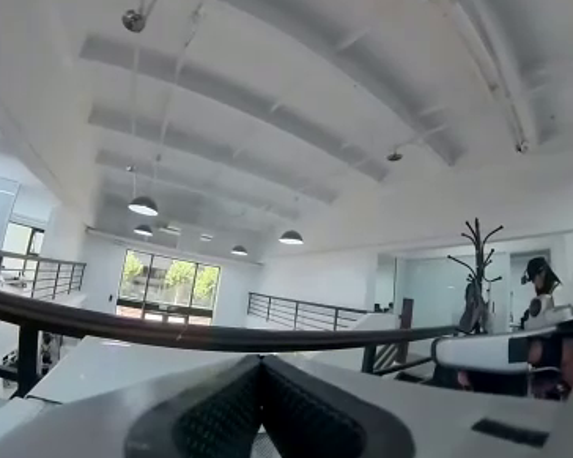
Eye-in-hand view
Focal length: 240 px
Between the spot at (388, 131) and the spot at (139, 284), which is nearer the lens? -> spot at (388, 131)
Between the spot at (295, 202) and the spot at (178, 181), which is nearer the lens? -> spot at (178, 181)
Between the spot at (304, 150) and the spot at (199, 117), which is nearer the lens? -> spot at (199, 117)
Tell me how far into the scene the spot at (269, 46) sits, measured from the camera. Answer in cm. Round it. Digits only. -> 245
how far away is the spot at (388, 131) from the spot at (304, 150)
Answer in cm. Round it. Digits only. -> 150
